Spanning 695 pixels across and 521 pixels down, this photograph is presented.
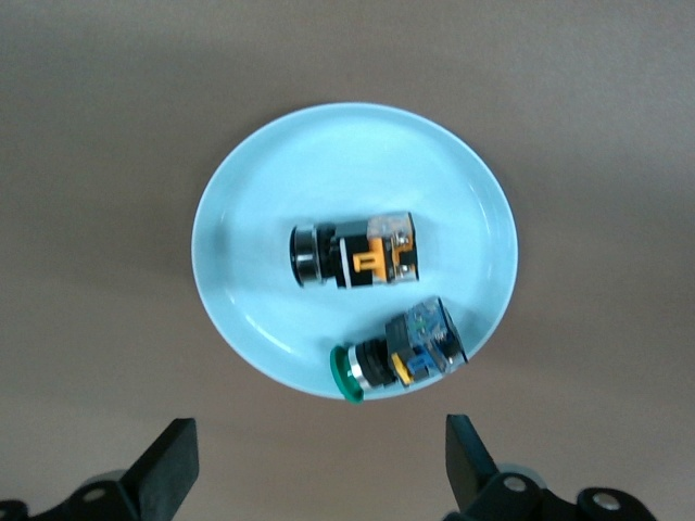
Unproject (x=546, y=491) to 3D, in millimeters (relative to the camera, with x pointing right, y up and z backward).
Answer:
(48, -56, -103)

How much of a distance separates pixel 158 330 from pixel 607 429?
1.099ft

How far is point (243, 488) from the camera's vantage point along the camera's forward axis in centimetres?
35.4

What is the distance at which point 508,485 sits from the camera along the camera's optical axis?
0.337ft

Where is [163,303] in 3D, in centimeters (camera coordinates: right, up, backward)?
(-12.5, -2.5, -28.1)

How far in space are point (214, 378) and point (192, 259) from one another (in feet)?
0.346

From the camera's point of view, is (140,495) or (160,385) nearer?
(140,495)

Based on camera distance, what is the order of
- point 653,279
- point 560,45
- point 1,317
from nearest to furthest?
point 560,45 < point 653,279 < point 1,317

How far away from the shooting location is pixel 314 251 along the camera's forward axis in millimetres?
222

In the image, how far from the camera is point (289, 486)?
0.351m

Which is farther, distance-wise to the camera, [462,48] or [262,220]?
[262,220]

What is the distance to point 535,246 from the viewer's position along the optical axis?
10.00 inches

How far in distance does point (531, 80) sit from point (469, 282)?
11.7 cm

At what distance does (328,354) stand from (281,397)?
0.190 feet

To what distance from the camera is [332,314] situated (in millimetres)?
275

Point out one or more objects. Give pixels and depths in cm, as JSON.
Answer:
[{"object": "orange switch", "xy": [358, 258], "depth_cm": 21.9}, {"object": "blue plate", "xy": [260, 183], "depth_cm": 24.1}]

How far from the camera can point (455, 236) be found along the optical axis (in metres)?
0.249

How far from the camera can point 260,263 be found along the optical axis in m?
0.262
